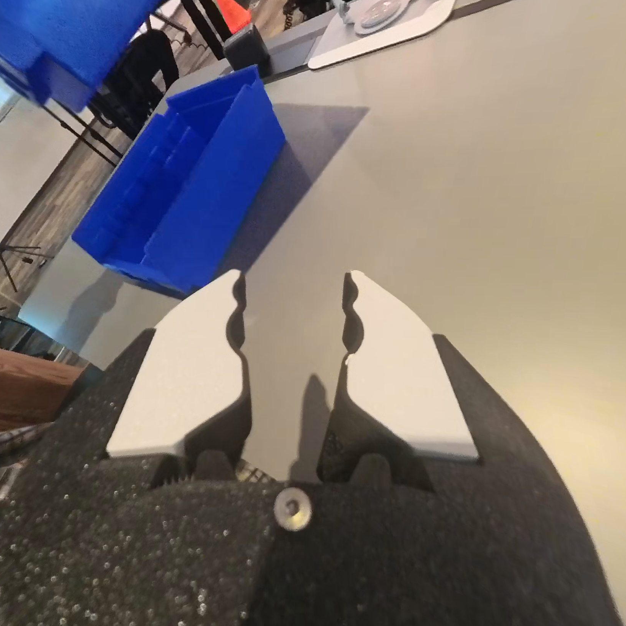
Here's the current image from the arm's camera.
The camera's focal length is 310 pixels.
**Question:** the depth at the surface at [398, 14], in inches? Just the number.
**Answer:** 17.4

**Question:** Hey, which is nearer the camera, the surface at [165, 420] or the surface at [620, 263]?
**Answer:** surface at [165, 420]

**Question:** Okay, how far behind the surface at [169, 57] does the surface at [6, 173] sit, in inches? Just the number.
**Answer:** 55.9

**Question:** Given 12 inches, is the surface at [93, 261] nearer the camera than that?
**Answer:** no

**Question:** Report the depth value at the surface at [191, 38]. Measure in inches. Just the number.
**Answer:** 149.7

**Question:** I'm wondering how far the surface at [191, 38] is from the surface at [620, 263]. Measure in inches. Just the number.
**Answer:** 213.5

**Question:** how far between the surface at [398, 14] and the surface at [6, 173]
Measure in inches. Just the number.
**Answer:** 207.4

